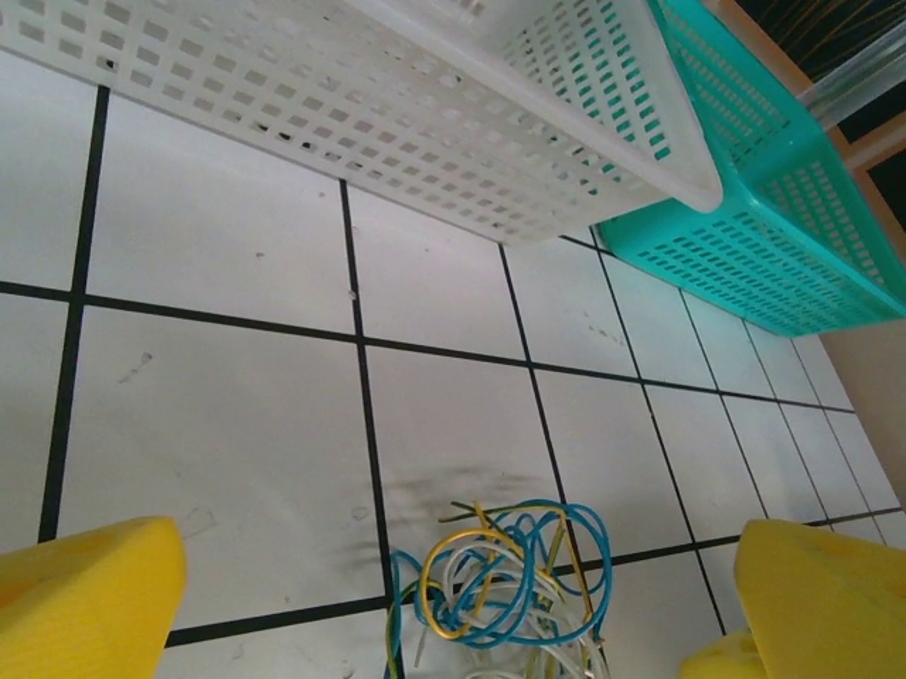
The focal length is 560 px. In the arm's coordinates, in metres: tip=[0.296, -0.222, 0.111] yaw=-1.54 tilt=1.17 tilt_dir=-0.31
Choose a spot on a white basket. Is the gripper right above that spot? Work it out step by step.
White basket: at (496, 120)
Going straight down, the gripper lands at: (239, 616)
Gap right in the picture: about 0.030 m
Gap up in the picture: about 0.160 m
Picture right, in the arm's axes = (cos(yaw), sin(yaw)) = (cos(-1.54), sin(-1.54)) = (0.031, -1.000)
Picture up, in the arm's axes = (-sin(yaw), cos(yaw)) = (1.000, 0.031)
Move = gap right * picture right + gap up * picture up = 0.030 * (0.031, -1.000) + 0.160 * (1.000, 0.031) = (0.161, -0.025) m
New position = tip + move = (0.296, -0.222) + (0.161, -0.025) = (0.457, -0.247) m
Length of the move = sqrt(0.161^2 + (-0.025)^2) = 0.163 m
Lined up (within 0.02 m)? 0.163 >= 0.02, so no
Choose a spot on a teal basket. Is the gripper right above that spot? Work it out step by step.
Teal basket: at (794, 255)
Going straight down, the gripper lands at: (239, 616)
Gap right in the picture: about 0.294 m
Gap up in the picture: about 0.235 m
Picture right, in the arm's axes = (cos(yaw), sin(yaw)) = (cos(-1.54), sin(-1.54)) = (0.031, -1.000)
Picture up, in the arm's axes = (-sin(yaw), cos(yaw)) = (1.000, 0.031)
Move = gap right * picture right + gap up * picture up = 0.294 * (0.031, -1.000) + 0.235 * (1.000, 0.031) = (0.244, -0.287) m
New position = tip + move = (0.296, -0.222) + (0.244, -0.287) = (0.540, -0.509) m
Length of the move = sqrt(0.244^2 + (-0.287)^2) = 0.377 m
Lined up (within 0.02 m)? 0.377 >= 0.02, so no
